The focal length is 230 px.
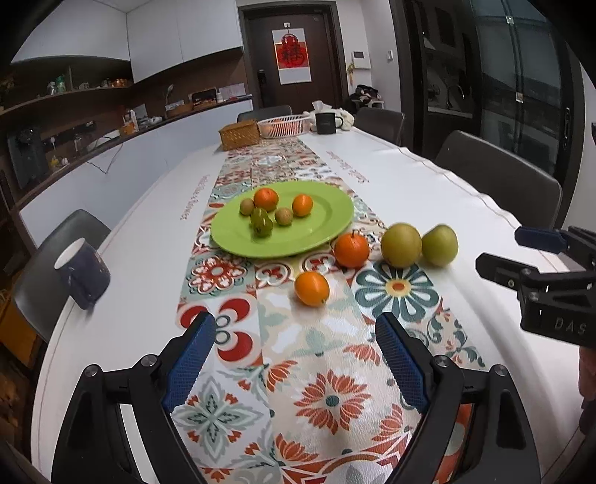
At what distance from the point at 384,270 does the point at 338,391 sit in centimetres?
14.7

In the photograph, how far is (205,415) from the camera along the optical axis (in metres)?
0.145

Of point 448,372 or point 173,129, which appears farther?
point 173,129

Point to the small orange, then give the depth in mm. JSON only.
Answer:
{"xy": [312, 287], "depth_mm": 211}

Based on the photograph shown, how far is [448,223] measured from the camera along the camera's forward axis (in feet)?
1.002

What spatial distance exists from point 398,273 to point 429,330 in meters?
0.081

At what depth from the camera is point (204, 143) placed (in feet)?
5.787

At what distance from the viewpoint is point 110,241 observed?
0.417 m

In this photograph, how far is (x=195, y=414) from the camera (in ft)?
0.477

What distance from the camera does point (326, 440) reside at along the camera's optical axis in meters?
0.125

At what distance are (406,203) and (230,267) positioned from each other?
1.010 feet

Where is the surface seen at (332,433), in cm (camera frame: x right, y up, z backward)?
(2.7, -13.3, -12.8)

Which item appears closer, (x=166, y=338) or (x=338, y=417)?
(x=338, y=417)

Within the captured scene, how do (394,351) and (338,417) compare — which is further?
(338,417)

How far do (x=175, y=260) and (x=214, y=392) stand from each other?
8.76 inches

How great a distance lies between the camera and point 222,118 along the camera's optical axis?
65.54 inches

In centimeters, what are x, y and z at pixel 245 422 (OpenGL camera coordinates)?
(-4.0, -13.3, -14.2)

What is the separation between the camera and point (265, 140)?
36.16 inches
